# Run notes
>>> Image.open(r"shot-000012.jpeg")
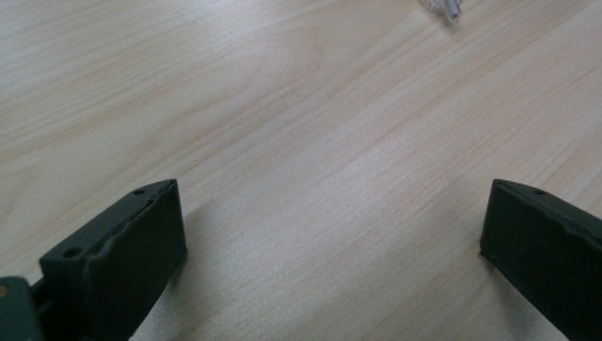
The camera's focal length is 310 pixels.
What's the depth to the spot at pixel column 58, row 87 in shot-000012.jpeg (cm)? 12.9 cm
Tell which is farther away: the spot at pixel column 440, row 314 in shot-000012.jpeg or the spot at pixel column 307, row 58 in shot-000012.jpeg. The spot at pixel column 307, row 58 in shot-000012.jpeg
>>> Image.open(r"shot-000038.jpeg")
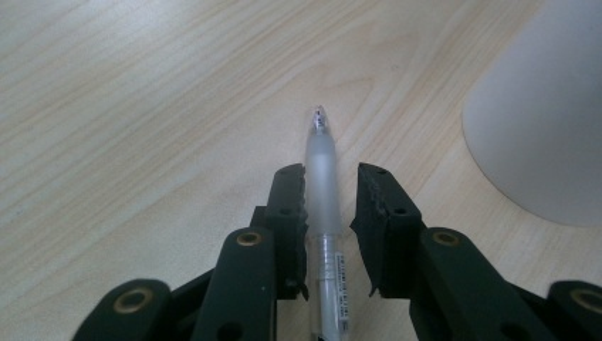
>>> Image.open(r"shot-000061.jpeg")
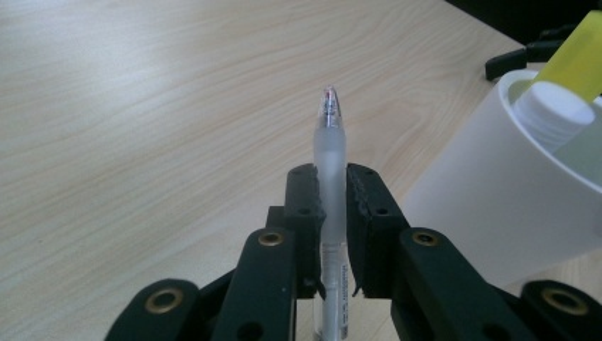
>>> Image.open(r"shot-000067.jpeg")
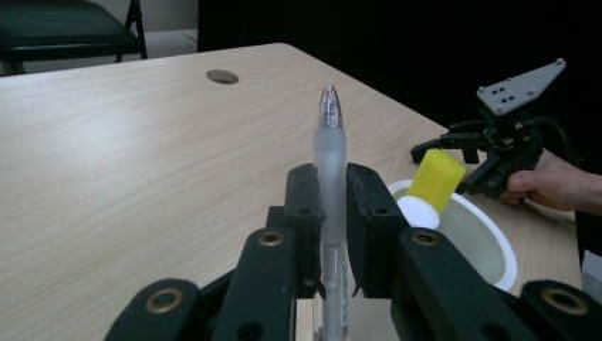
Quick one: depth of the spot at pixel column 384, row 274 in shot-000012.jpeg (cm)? 9.5 cm
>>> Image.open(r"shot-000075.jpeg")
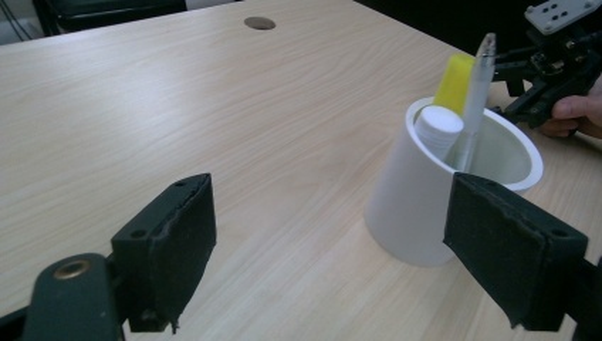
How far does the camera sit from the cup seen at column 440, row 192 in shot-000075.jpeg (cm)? 18.1 cm
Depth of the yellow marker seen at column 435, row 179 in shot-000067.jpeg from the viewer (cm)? 17.8 cm
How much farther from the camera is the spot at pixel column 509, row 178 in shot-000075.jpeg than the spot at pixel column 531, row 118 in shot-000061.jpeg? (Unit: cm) 8.2 cm
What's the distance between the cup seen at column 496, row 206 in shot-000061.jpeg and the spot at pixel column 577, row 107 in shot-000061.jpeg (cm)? 5.0 cm
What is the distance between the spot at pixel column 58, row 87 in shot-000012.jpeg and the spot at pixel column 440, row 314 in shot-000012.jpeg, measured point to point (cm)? 16.8 cm
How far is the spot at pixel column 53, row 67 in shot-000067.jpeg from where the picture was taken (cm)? 121.3 cm
